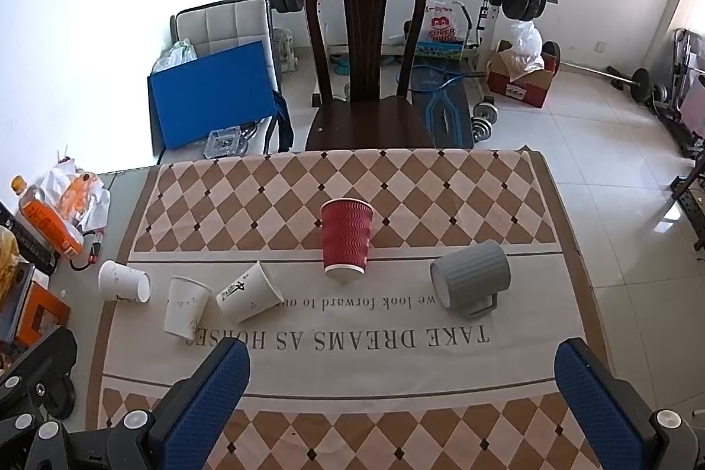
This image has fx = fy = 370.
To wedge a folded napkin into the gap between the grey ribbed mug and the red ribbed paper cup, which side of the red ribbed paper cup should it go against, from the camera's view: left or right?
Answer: right
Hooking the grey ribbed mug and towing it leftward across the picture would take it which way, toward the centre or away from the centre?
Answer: toward the centre
